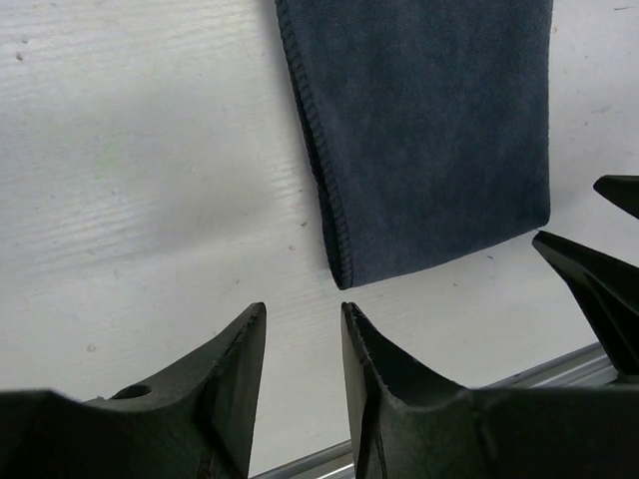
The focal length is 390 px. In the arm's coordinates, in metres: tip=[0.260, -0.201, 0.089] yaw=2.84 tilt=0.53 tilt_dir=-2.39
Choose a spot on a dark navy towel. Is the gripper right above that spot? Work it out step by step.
Dark navy towel: at (422, 94)
Where the gripper would land: (270, 234)
Gap right in the picture: about 0.081 m
Gap up in the picture: about 0.074 m
Picture right, in the arm's axes = (cos(yaw), sin(yaw)) = (cos(2.84), sin(2.84)) = (-0.955, 0.297)
Picture up, in the arm's axes = (-sin(yaw), cos(yaw)) = (-0.297, -0.955)
Move = gap right * picture right + gap up * picture up = 0.081 * (-0.955, 0.297) + 0.074 * (-0.297, -0.955) = (-0.099, -0.047) m
New position = tip + move = (0.260, -0.201) + (-0.099, -0.047) = (0.161, -0.248) m
Distance to move = sqrt((-0.099)^2 + (-0.047)^2) = 0.110 m
Lined up (within 0.02 m)? 0.110 >= 0.02, so no
